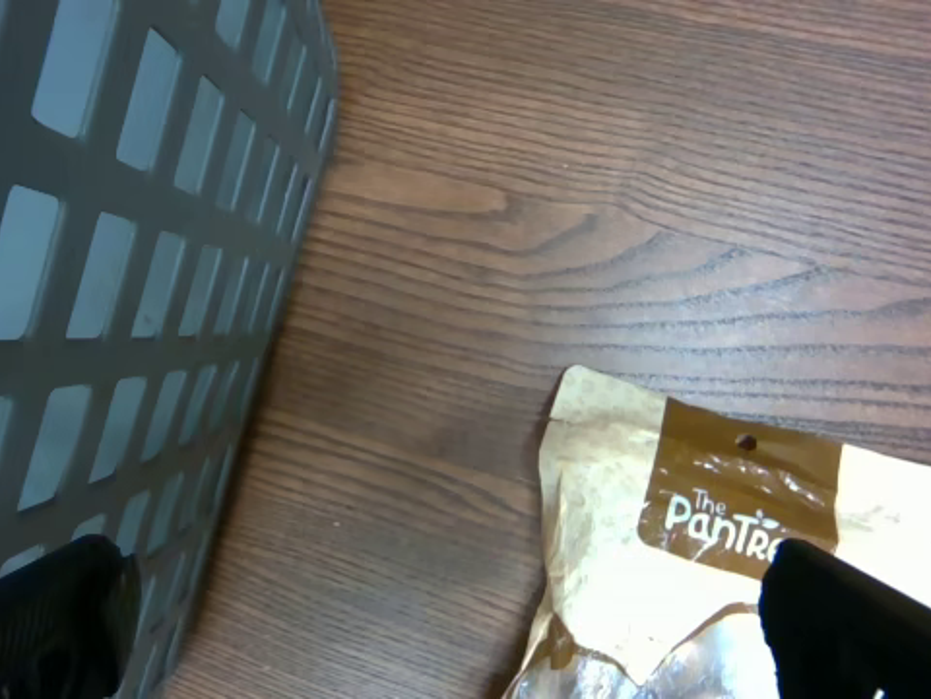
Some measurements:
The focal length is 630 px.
<question>Which horizontal direction in the frame leads the grey basket at (70, 146) to the brown snack bag at (683, 486)?</question>
<answer>right</answer>
<question>If the gripper picked up the brown snack bag at (683, 486), would it bring it closer to the camera or farther from the camera to place it at the grey basket at (70, 146)?</question>
<answer>closer</answer>
<question>down or up in the image to keep the gripper away from the grey basket at (70, 146)?</question>
<answer>down</answer>
<question>Relative to the brown snack bag at (683, 486), is the grey basket at (70, 146) up or down in the image?</question>
<answer>up</answer>
